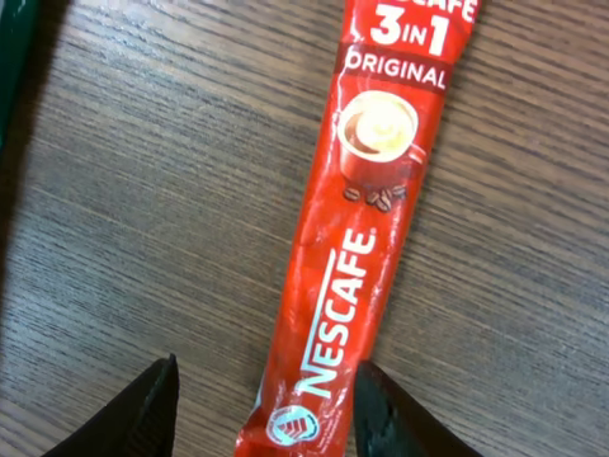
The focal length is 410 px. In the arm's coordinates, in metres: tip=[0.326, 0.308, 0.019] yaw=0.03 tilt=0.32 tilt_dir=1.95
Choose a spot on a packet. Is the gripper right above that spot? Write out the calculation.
Packet: at (405, 37)
Spot straight below the gripper: (270, 353)
Gap right in the picture ≈ 0.030 m
Gap up in the picture ≈ 0.078 m
Picture right, in the arm's axes = (cos(yaw), sin(yaw)) = (cos(0.03), sin(0.03)) = (1.000, 0.030)
Picture up, in the arm's axes = (-sin(yaw), cos(yaw)) = (-0.030, 1.000)
Move = gap right · picture right + gap up · picture up = 0.030 · (1.000, 0.030) + 0.078 · (-0.030, 1.000) = (0.028, 0.079) m
New position = tip + move = (0.326, 0.308) + (0.028, 0.079) = (0.354, 0.387) m
Distance to move = √(0.028² + 0.079²) = 0.084 m
Lined up (within 0.02 m)? 0.084 ≥ 0.02, so no
